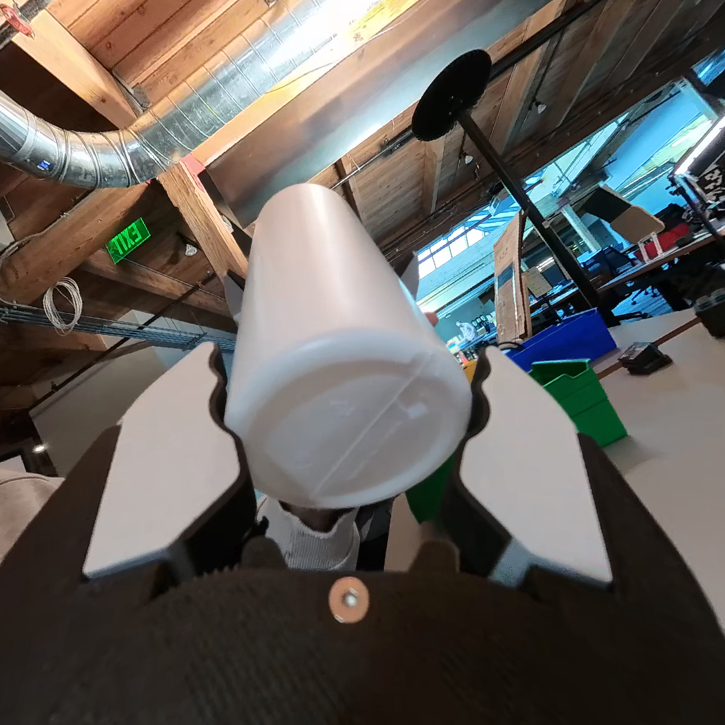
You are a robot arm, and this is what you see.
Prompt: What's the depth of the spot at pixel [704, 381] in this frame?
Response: 0.455 metres

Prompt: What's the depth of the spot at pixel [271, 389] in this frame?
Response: 0.088 metres

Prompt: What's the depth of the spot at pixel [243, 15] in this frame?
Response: 2.131 metres

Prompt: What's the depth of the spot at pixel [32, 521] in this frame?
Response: 0.063 metres

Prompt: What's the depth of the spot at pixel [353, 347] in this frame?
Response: 0.087 metres

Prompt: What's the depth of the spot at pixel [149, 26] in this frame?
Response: 1.986 metres

